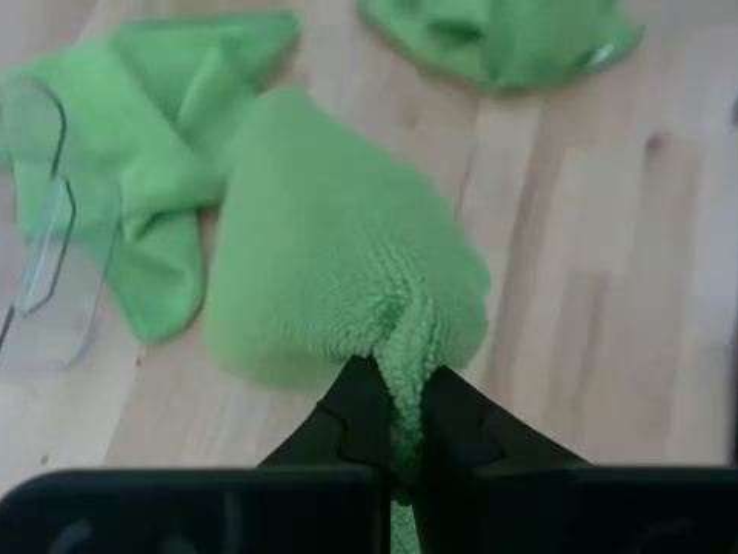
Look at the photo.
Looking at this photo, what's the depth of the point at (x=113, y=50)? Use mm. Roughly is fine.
353 mm
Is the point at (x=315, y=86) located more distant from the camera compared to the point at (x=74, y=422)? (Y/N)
Y
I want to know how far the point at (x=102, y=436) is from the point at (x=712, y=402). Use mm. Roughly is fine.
431 mm
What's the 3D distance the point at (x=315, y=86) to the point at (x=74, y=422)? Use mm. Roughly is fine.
304 mm
